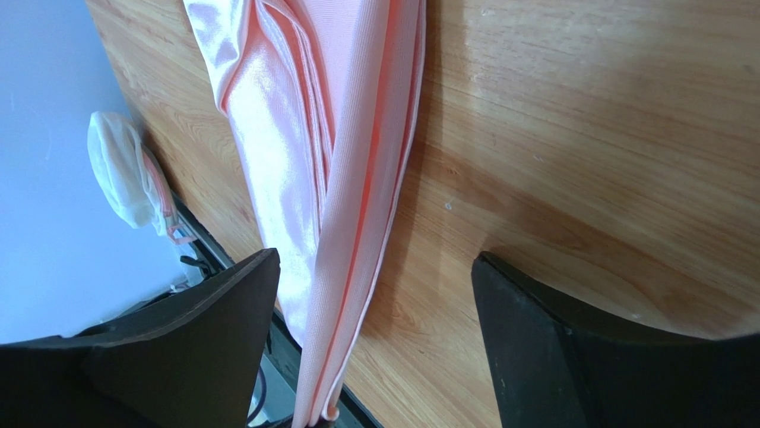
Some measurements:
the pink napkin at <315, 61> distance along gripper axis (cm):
8
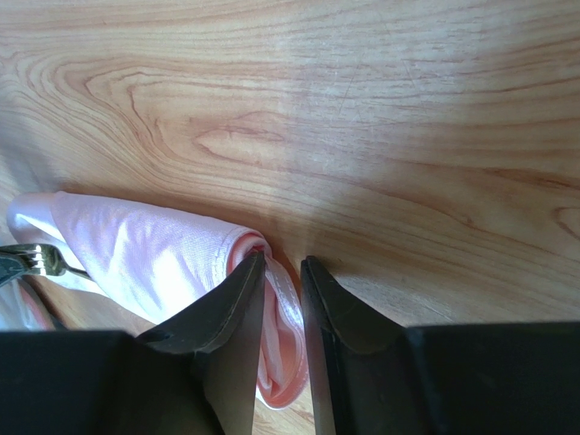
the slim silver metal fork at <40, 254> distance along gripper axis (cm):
7
